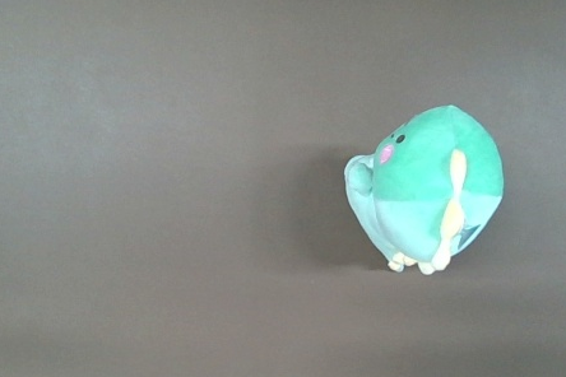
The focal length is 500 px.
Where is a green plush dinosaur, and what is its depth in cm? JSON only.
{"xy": [426, 194], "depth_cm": 38.4}
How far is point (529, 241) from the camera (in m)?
0.55
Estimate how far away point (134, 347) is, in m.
0.59
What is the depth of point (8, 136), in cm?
57.1
